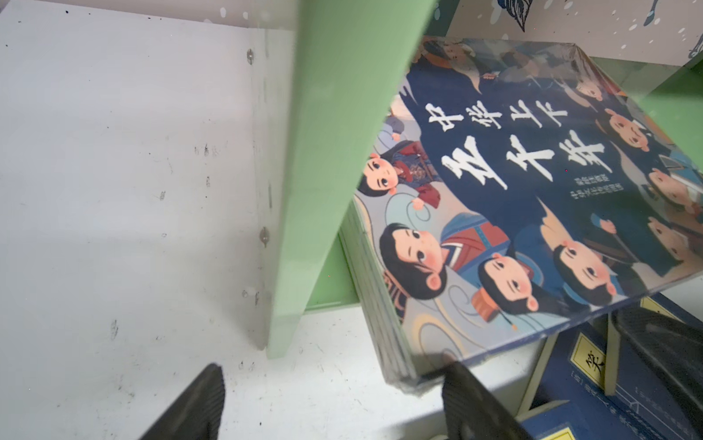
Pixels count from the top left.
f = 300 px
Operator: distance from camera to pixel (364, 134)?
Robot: 4 cm
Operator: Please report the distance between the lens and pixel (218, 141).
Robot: 30 cm
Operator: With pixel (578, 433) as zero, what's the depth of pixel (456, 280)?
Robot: -11 cm
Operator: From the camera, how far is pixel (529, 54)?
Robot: 22 cm
